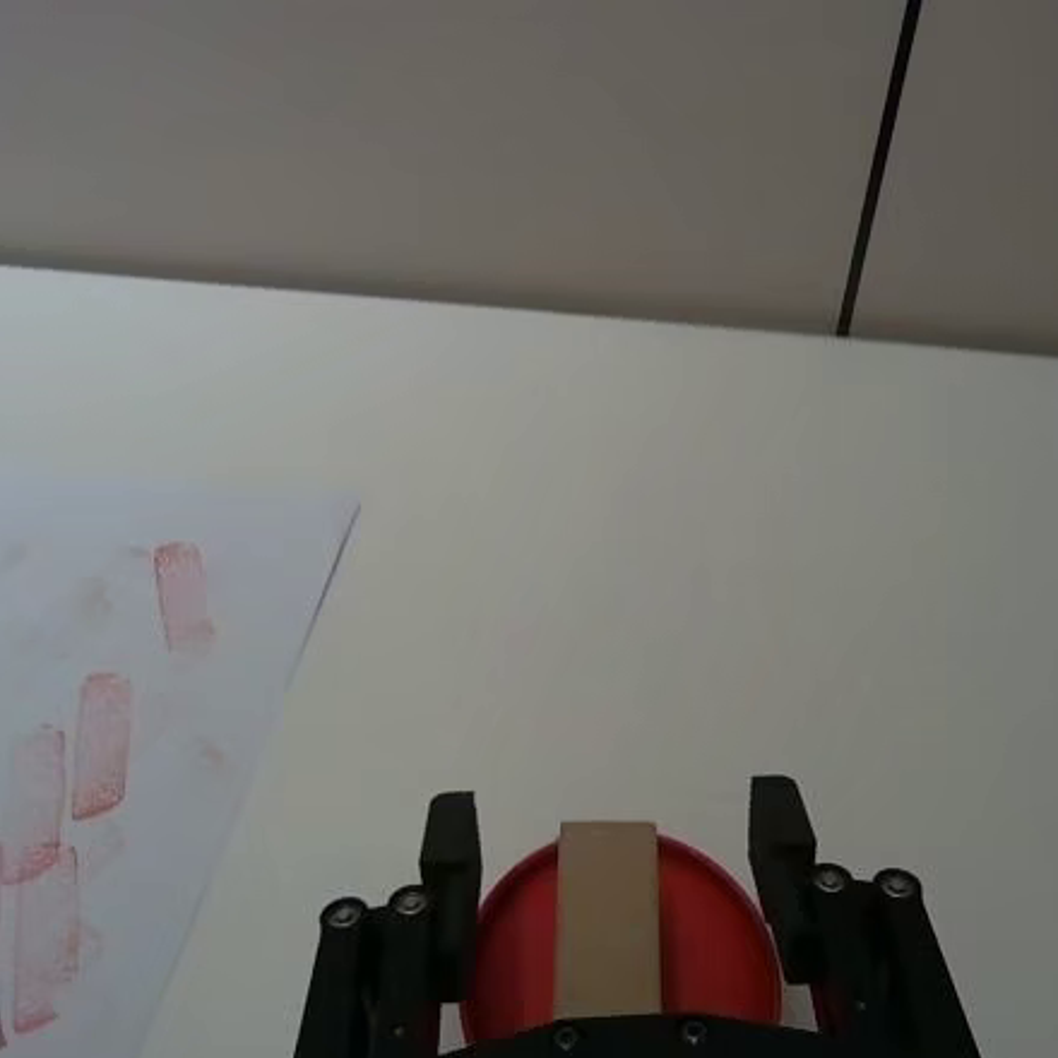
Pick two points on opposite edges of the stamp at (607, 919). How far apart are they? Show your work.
Real span ≈ 1.7 cm
Opposite edges: (556, 919), (657, 919)
Span in pixels = 657 - 556 = 101 px
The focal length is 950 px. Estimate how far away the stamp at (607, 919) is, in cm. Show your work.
Distance = focal length * real span / span in pixels = 950 * 1.7 / 101 = 16.0 cm
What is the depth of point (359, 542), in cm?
27.3
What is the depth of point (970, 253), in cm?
32.4
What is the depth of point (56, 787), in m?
0.221
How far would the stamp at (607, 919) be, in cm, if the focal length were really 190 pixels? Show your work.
Distance = focal length * real span / span in pixels = 190 * 1.7 / 101 = 3.2 cm
